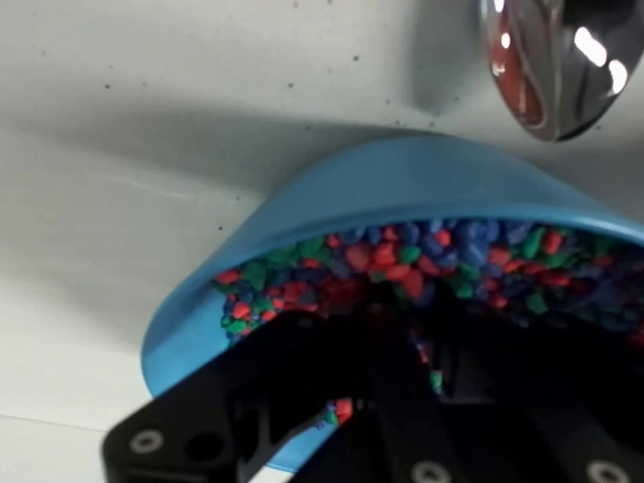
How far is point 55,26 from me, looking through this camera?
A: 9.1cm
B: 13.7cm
B
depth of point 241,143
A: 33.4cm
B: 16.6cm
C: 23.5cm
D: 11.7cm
B
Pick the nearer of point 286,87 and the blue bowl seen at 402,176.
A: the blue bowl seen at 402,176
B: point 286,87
A
